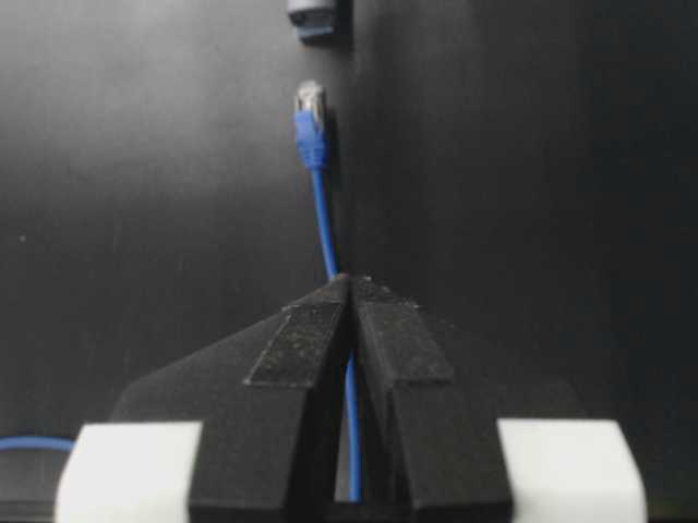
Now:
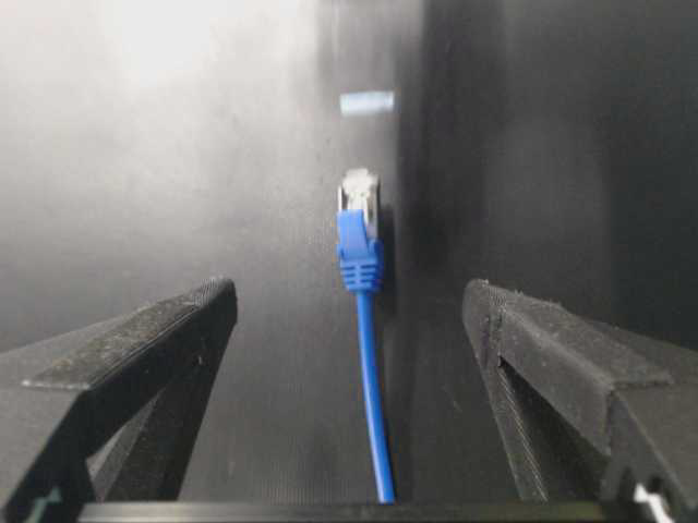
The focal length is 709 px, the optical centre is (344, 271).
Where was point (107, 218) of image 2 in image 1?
[131, 126]
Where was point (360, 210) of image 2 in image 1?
[310, 111]
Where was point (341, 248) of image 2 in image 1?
[299, 139]
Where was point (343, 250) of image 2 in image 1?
[300, 140]
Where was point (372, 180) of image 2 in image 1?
[318, 88]
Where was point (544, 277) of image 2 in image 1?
[441, 151]
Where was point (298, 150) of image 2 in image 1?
[265, 69]
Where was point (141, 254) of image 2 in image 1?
[158, 151]
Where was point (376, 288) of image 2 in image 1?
[325, 164]
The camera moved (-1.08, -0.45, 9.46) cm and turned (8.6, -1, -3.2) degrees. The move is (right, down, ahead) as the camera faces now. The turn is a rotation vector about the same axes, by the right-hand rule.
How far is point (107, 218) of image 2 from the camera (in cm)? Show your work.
Same point in image 1: (131, 126)
Lens distortion: small
Without the rotation = (131, 126) rotated by (-8.6, 1, 3.2) degrees = (154, 224)
Disparity in x = 154 - 107 = 47 px
Pixels from centre = 154 - 344 = -190 px
Depth = (focal length × move right - pixels from centre × move ahead) / disparity = (709 × (-1.08) - (-190) × 9.46) / 47 = (-765.72 - (-1797.4)) / 47 = 1031.68 / 47 = 22.0 cm
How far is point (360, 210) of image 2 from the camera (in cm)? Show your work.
Same point in image 1: (310, 111)
Lens distortion: small
Without the rotation = (310, 111) rotated by (-8.6, 1, 3.2) degrees = (329, 219)
Disparity in x = 329 - 360 = -31 px
Pixels from centre = 329 - 344 = -15 px
Depth = (focal length × move right - pixels from centre × move ahead) / disparity = (709 × (-1.08) - (-15) × 9.46) / (-31) = (-765.72 - (-141.9)) / (-31) = -623.82 / (-31) = 20.1 cm
